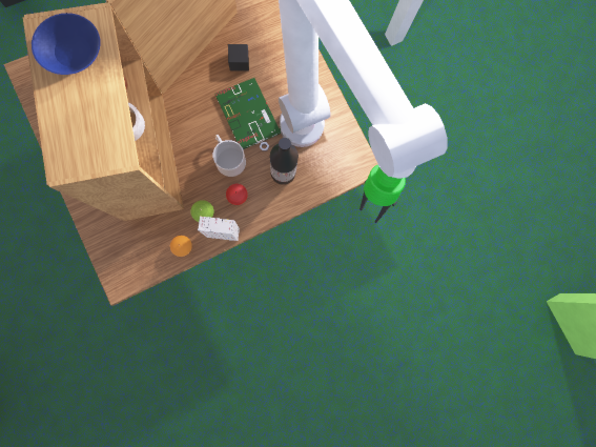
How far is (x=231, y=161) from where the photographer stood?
1489mm

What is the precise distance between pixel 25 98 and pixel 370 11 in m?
1.768

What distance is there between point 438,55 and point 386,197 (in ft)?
5.955

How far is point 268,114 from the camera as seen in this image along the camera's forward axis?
150.3 centimetres

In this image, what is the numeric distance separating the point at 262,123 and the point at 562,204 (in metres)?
1.770

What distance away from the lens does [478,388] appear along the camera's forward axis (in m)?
2.328

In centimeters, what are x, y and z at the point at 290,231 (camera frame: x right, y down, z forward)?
(-3.3, 4.0, 238.8)

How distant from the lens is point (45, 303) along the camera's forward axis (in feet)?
7.542

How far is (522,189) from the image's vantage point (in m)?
2.467

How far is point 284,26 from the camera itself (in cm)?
102.0

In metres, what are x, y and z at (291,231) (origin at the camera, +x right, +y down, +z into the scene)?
(-0.028, 0.040, 2.389)

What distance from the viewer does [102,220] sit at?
1.454 metres

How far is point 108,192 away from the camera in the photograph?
1.113 m

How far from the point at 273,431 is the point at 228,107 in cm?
150.3

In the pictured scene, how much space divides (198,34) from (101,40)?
0.466 meters

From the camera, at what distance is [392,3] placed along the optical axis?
2.572 m

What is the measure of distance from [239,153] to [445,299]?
4.539 feet

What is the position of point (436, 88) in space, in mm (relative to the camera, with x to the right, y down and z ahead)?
(725, -701, 2519)
